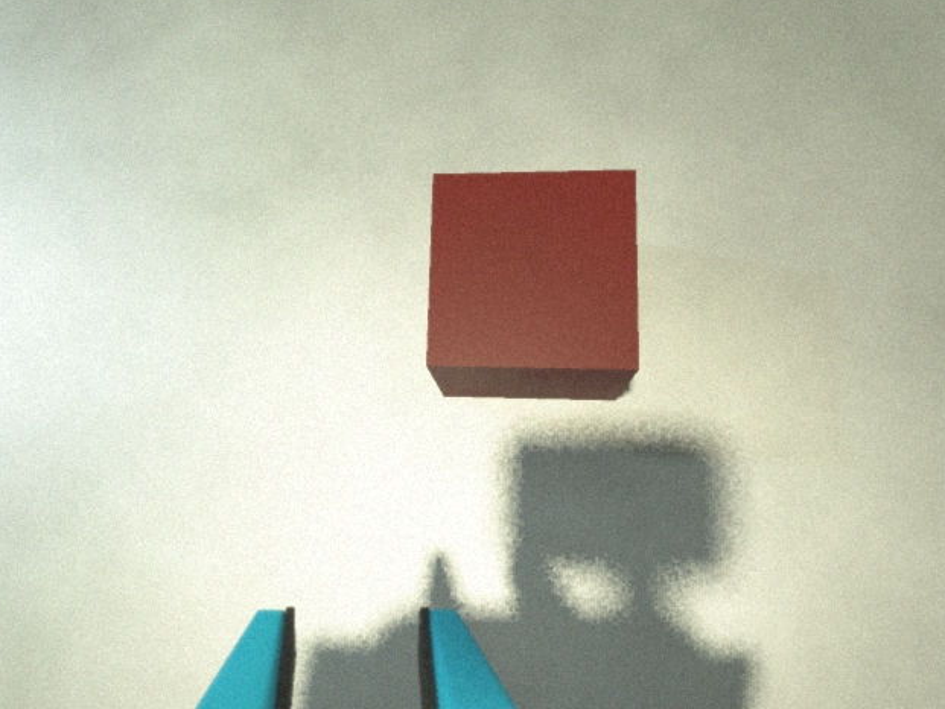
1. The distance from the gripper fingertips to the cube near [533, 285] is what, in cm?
10.7 cm
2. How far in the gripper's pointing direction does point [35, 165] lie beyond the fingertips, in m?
0.196 m
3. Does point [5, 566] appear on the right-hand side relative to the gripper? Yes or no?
No
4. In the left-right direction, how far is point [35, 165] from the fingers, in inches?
Left 4.2 in
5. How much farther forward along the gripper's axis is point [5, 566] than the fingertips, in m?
0.118 m
